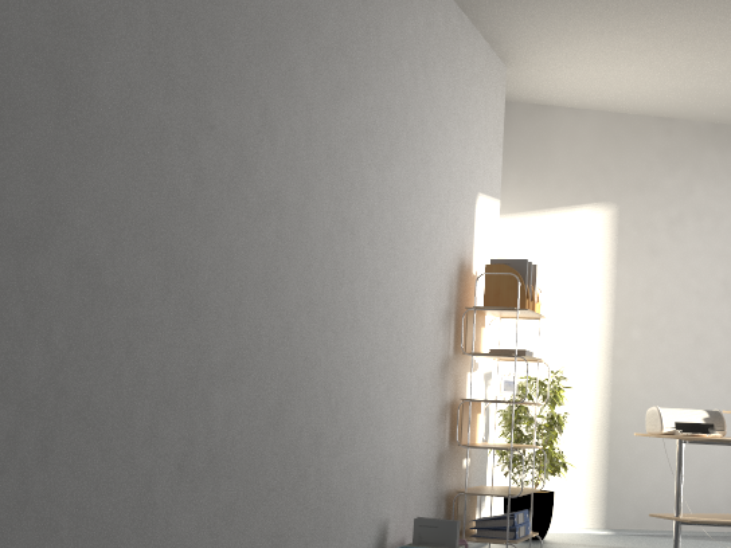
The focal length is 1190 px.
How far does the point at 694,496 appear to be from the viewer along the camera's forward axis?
8.25 metres

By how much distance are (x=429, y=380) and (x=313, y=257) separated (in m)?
1.67

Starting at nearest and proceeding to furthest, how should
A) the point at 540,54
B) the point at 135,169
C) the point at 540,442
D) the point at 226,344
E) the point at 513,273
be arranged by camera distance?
the point at 135,169, the point at 226,344, the point at 513,273, the point at 540,54, the point at 540,442

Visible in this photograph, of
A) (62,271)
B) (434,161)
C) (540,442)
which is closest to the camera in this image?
(62,271)

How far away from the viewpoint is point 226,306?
394 centimetres

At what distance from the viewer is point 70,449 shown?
313 cm

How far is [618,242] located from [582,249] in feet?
0.90

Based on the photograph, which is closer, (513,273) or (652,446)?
(513,273)

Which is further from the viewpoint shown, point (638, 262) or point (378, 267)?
point (638, 262)

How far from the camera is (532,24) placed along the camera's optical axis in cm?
668

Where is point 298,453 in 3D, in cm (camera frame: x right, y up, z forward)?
(-25, -68, 452)

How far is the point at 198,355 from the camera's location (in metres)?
3.77

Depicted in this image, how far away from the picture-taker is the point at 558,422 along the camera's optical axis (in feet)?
25.2

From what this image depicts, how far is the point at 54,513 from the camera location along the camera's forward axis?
3070 mm

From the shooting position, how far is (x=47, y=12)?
3.03m

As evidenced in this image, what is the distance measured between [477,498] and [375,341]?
84.4 inches

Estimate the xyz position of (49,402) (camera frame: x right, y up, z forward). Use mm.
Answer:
(-782, -321, 3045)

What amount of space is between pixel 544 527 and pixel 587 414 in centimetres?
104

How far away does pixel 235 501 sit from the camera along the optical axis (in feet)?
13.2

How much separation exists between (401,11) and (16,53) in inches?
114

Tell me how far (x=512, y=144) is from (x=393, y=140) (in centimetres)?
300

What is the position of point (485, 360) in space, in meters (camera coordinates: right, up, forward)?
(0.73, -0.53, 7.19)

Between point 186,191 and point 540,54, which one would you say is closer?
point 186,191
